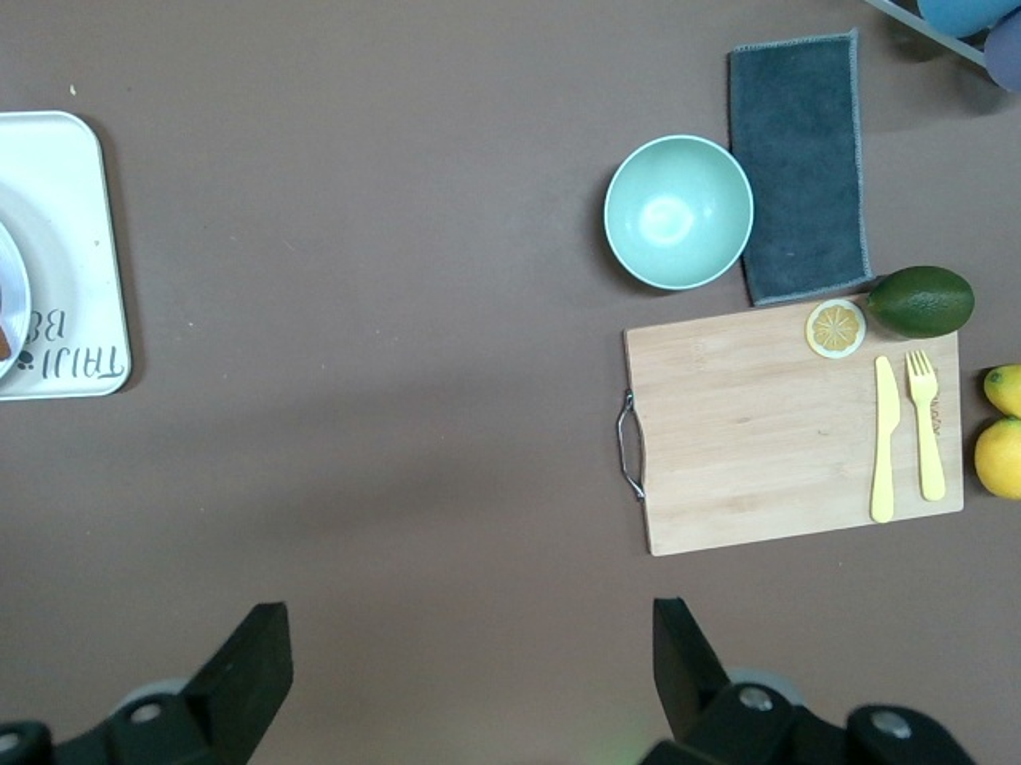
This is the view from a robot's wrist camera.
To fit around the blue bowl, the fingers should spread 13 centimetres.
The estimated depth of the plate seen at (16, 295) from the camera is 59 centimetres.
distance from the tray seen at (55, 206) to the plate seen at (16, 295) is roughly 10 centimetres
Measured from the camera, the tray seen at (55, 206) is 58 centimetres away.
